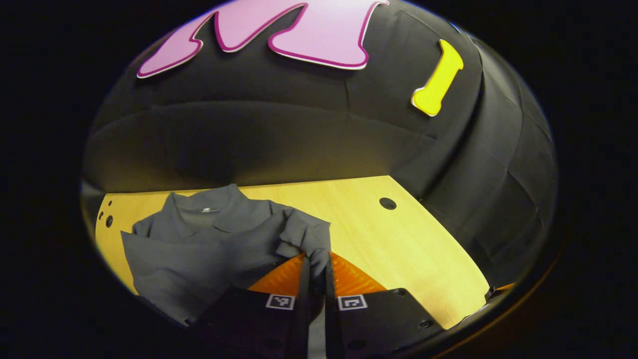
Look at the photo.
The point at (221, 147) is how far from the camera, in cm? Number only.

23.9

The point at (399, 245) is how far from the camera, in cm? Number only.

29.9

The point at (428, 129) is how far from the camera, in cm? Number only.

38.7

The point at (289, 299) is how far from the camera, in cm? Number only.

6.3

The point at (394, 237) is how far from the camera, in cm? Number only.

31.8

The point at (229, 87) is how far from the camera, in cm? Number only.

15.8

